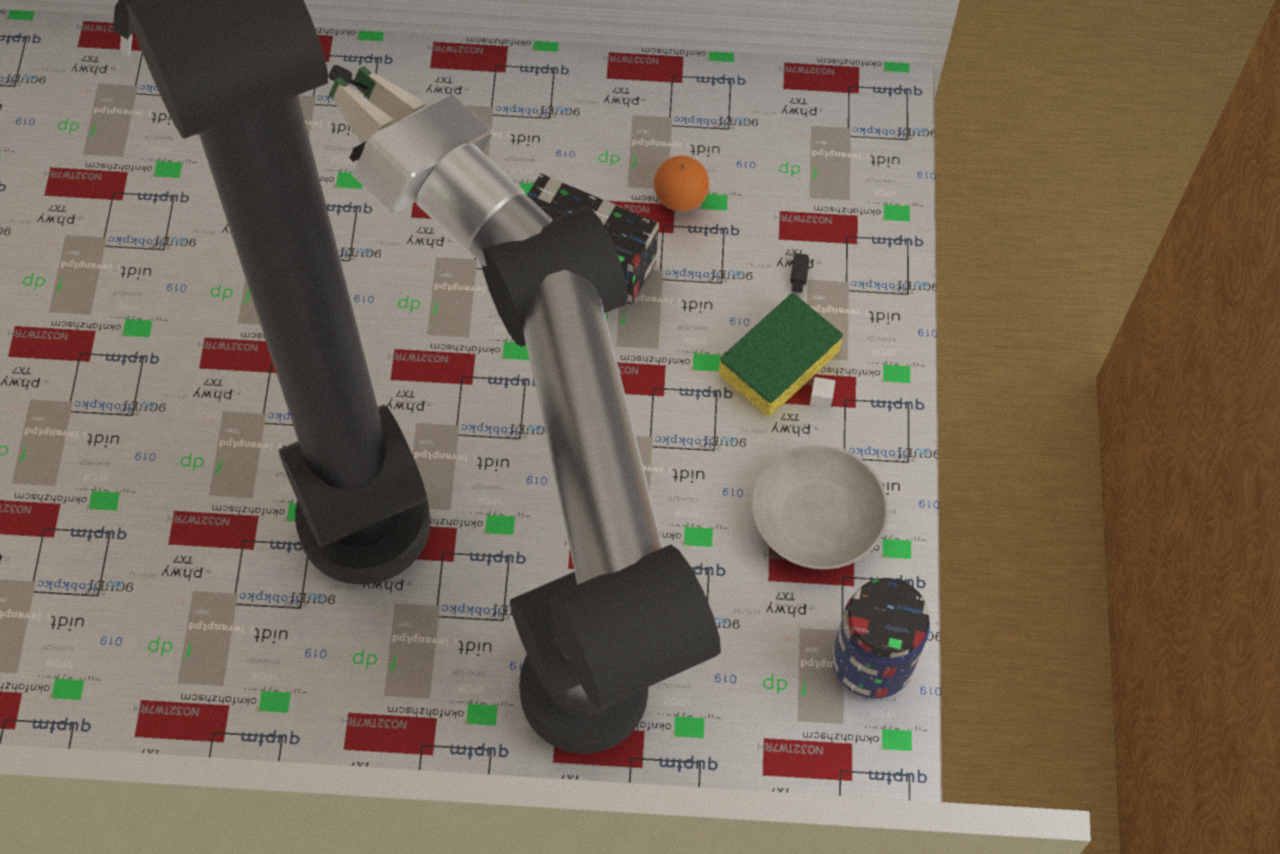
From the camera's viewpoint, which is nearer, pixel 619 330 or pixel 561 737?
pixel 561 737

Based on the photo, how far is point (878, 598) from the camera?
187.9 centimetres

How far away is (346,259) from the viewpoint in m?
2.176

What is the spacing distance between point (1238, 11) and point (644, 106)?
144.4 cm

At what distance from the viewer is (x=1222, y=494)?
2294mm

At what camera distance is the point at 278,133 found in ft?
4.838

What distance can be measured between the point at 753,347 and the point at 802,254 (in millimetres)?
145

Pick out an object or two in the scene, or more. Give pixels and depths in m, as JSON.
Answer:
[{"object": "jar", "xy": [880, 638], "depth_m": 1.861}, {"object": "key", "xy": [345, 77], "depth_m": 1.846}]

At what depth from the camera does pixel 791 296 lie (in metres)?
2.125

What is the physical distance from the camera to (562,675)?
1.756m

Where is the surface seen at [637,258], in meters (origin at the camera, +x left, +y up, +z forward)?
(0.003, 0.174, 2.092)

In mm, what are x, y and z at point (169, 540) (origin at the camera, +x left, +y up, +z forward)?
(470, -113, 2025)

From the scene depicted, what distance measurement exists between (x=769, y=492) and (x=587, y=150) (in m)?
0.462

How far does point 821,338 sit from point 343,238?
1.729ft

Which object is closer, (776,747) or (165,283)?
(776,747)

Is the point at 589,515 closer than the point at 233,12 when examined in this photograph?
No

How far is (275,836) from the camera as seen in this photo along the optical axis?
1.449 meters

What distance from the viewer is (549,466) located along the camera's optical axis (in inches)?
81.52
